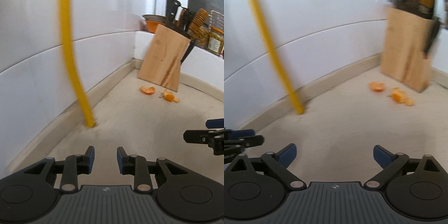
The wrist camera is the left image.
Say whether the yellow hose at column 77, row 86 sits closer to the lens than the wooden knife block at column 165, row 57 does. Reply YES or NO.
YES
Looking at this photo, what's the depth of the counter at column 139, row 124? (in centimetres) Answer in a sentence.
The depth of the counter at column 139, row 124 is 27.6 cm.
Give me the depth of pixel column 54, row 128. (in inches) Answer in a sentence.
The distance between the lens and pixel column 54, row 128 is 8.0 in.
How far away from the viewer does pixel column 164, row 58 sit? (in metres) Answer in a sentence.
Along the camera's viewing axis, pixel column 164, row 58 is 0.349 m out.
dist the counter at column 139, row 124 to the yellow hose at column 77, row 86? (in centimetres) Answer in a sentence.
A string stretched from the counter at column 139, row 124 to the yellow hose at column 77, row 86 would measure 15.4 cm.
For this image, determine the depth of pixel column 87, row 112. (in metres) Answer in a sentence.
The z-distance from the camera to pixel column 87, row 112 is 0.227 m.
